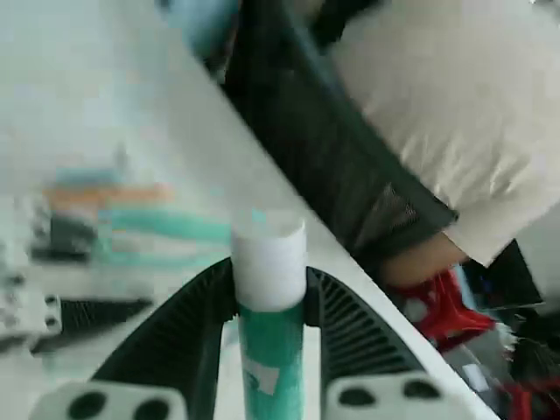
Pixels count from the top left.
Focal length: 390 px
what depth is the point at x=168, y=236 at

Roughly 41.1 centimetres

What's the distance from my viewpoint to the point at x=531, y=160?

Roughly 47.1 centimetres

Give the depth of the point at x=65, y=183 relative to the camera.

Roughly 37.9 centimetres

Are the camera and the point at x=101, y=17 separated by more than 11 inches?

Yes

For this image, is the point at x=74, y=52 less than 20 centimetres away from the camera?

No

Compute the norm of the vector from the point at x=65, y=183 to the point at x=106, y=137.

Roughly 6.9 centimetres

